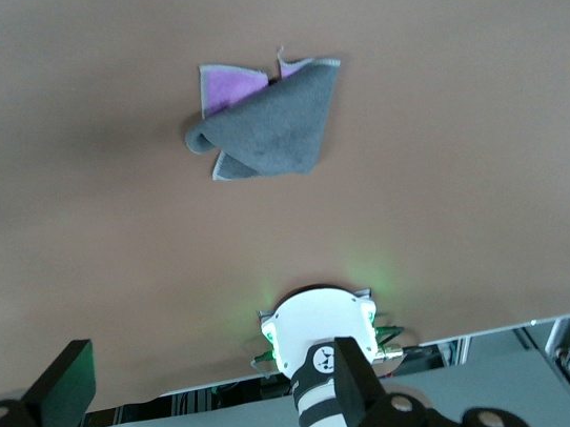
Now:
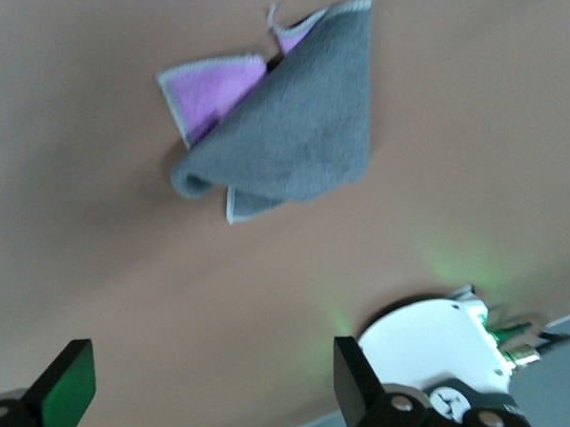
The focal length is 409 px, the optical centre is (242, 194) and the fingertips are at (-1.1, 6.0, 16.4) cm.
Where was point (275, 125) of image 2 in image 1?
[263, 118]
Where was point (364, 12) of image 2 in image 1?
[334, 67]
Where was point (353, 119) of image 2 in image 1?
[312, 130]
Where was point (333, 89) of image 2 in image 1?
[305, 108]
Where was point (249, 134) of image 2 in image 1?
[246, 119]
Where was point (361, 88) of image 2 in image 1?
[322, 113]
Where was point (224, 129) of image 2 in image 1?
[232, 111]
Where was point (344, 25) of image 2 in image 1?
[320, 71]
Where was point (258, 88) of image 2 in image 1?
[259, 93]
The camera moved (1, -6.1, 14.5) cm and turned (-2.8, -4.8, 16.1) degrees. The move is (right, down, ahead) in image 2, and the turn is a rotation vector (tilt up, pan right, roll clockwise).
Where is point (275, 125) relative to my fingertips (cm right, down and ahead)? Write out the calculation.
In image 1: (263, 118)
Lens distortion: small
Without the rotation = (263, 118) rotated by (2.8, 4.8, -16.1) degrees = (272, 89)
Shift in y = 89 − 125 = -36 px
Pixels from centre = 89 − 194 = -105 px
Depth = (focal length × move down − pixels from centre × move ahead) / shift = (409 × (-6.1) − (-105) × 14.5) / (-36) = (-2494.9 − (-1522.5)) / (-36) = -972.4 / (-36) = 27.0 cm
Right of the camera = (x − centre x) × depth / focal length = (275 − 242) × 27.0 / 409 = 2.2 cm
Down from the camera = (y − centre y) × depth / focal length = (125 − 194) × 27.0 / 409 = -4.6 cm
Offset = (right, down, depth) − fingertips = (2.2, -4.6, 27.0) − (-1.1, 6.0, 16.4) = (3.3, -10.6, 10.6) cm
Would the fingertips close on that exact spot? no
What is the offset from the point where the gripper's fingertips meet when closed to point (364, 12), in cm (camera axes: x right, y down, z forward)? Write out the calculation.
In image 1: (334, 67)
Lens distortion: small
Without the rotation = (334, 67) rotated by (2.8, 4.8, -16.1) degrees = (329, 16)
Shift in x = 329 − 364 = -35 px
Pixels from centre = 329 − 242 = 87 px
Depth = (focal length × move right − pixels from centre × move ahead) / shift = (409 × 1 − 87 × 14.5) / (-35) = (409 − 1261.5) / (-35) = -852.5 / (-35) = 24.4 cm
Right of the camera = (x − centre x) × depth / focal length = (364 − 242) × 24.4 / 409 = 7.3 cm
Down from the camera = (y − centre y) × depth / focal length = (12 − 194) × 24.4 / 409 = -10.9 cm
Offset = (right, down, depth) − fingertips = (7.3, -10.9, 24.4) − (-1.1, 6.0, 16.4) = (8.4, -16.9, 8.0) cm
Would the fingertips close on that exact spot? no
